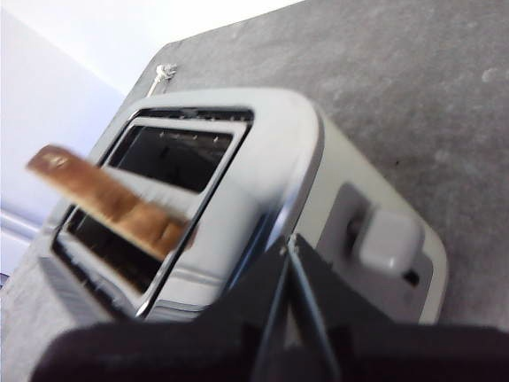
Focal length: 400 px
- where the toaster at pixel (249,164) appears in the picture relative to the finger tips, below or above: above
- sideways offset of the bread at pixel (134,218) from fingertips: left by 8 centimeters
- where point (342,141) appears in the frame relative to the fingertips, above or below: above
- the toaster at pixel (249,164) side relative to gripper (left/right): left
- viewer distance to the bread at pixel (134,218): 20 centimeters
